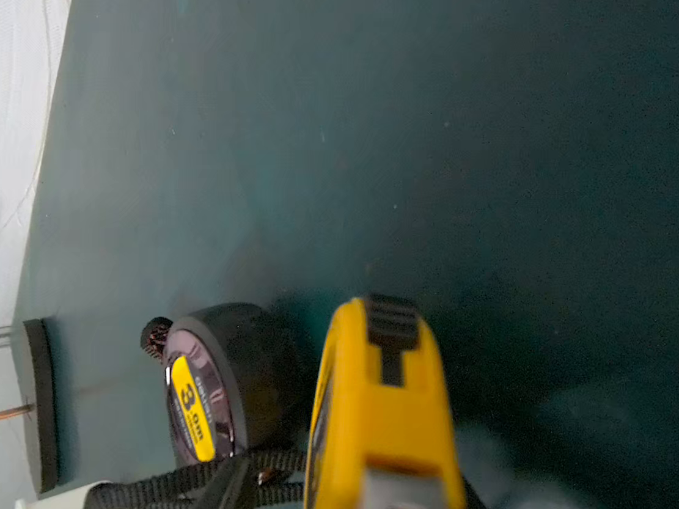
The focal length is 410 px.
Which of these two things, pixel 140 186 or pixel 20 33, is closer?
pixel 140 186

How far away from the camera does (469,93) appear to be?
0.344 ft

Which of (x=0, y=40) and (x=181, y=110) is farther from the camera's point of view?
(x=0, y=40)

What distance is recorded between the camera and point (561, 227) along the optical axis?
0.301 ft

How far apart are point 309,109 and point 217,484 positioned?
112mm

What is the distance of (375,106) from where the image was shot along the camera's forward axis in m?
0.125

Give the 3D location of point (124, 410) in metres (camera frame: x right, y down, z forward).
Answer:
(-0.167, 0.113, 0.311)

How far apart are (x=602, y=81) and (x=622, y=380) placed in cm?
5.7

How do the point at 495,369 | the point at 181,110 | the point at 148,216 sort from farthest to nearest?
1. the point at 148,216
2. the point at 181,110
3. the point at 495,369

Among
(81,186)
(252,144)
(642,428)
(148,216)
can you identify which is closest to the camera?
(642,428)

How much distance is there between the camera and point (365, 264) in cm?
13.1

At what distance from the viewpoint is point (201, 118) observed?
199 millimetres

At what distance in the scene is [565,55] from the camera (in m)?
0.090

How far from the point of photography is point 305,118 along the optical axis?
0.483 feet

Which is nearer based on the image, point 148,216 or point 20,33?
point 148,216

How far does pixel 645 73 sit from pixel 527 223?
0.110 feet

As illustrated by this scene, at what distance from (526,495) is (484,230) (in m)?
0.060

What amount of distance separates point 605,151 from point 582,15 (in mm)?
27

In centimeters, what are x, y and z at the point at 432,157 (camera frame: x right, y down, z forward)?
(2.5, -2.4, 11.3)

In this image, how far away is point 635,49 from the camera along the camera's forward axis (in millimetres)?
81

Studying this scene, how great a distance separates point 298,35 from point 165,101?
116mm

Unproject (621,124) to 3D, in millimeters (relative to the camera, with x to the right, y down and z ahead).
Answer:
(55, -24, 83)

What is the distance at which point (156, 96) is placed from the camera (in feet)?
0.773
